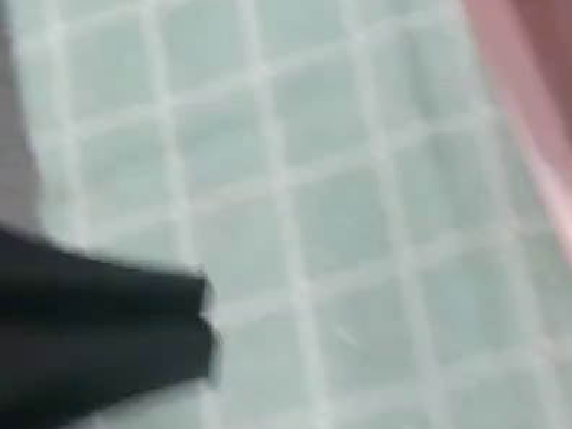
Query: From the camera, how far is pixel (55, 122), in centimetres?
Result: 56.5 cm.
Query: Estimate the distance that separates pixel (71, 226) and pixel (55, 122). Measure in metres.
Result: 0.051 m.
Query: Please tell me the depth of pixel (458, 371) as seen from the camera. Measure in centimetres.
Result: 46.1 cm.
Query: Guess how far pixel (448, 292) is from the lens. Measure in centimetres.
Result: 47.5 cm.
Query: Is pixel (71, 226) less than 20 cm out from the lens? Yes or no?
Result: No.
